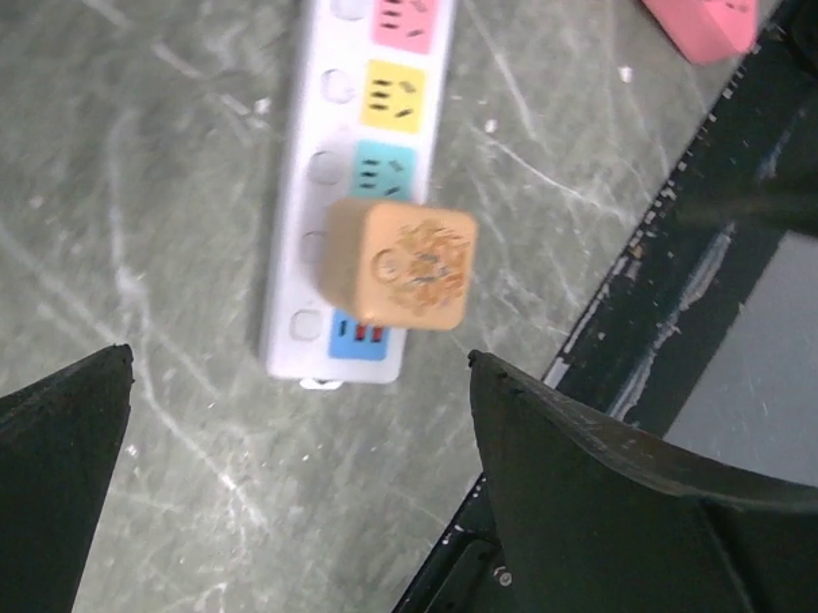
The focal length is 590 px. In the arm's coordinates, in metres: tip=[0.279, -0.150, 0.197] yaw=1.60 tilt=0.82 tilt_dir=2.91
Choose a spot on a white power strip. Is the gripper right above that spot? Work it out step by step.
White power strip: at (377, 15)
Spot straight below the gripper: (221, 288)
Offset right in the image ≈ 0.076 m
Offset up in the image ≈ 0.144 m
Image right, in the arm's axes = (cos(yaw), sin(yaw)) = (cos(1.60), sin(1.60)) = (-0.029, 1.000)
Image up, in the arm's axes = (-sin(yaw), cos(yaw)) = (-1.000, -0.029)
Move = offset right × image right + offset up × image up = 0.076 × (-0.029, 1.000) + 0.144 × (-1.000, -0.029) = (-0.146, 0.072) m
New position = tip + move = (0.279, -0.150) + (-0.146, 0.072) = (0.133, -0.078) m
Length of the move = √((-0.146)² + 0.072²) = 0.163 m
Lined up (within 0.02 m)? 0.163 ≥ 0.02, so no
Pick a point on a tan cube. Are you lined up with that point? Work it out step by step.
Tan cube: at (397, 261)
Spot straight below the gripper: (221, 288)
Offset right in the image ≈ 0.068 m
Offset up in the image ≈ 0.020 m
Image right, in the arm's axes = (cos(yaw), sin(yaw)) = (cos(1.60), sin(1.60)) = (-0.029, 1.000)
Image up, in the arm's axes = (-sin(yaw), cos(yaw)) = (-1.000, -0.029)
Move = offset right × image right + offset up × image up = 0.068 × (-0.029, 1.000) + 0.020 × (-1.000, -0.029) = (-0.022, 0.067) m
New position = tip + move = (0.279, -0.150) + (-0.022, 0.067) = (0.257, -0.083) m
Length of the move = √((-0.022)² + 0.067²) = 0.071 m
Lined up (within 0.02 m)? 0.071 ≥ 0.02, so no
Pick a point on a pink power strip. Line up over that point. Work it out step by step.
Pink power strip: at (707, 22)
Spot straight below the gripper: (221, 288)
Offset right in the image ≈ 0.293 m
Offset up in the image ≈ 0.165 m
Image right, in the arm's axes = (cos(yaw), sin(yaw)) = (cos(1.60), sin(1.60)) = (-0.029, 1.000)
Image up, in the arm's axes = (-sin(yaw), cos(yaw)) = (-1.000, -0.029)
Move = offset right × image right + offset up × image up = 0.293 × (-0.029, 1.000) + 0.165 × (-1.000, -0.029) = (-0.173, 0.288) m
New position = tip + move = (0.279, -0.150) + (-0.173, 0.288) = (0.106, 0.138) m
Length of the move = √((-0.173)² + 0.288²) = 0.336 m
Already lined up (within 0.02 m)? 0.336 ≥ 0.02, so no
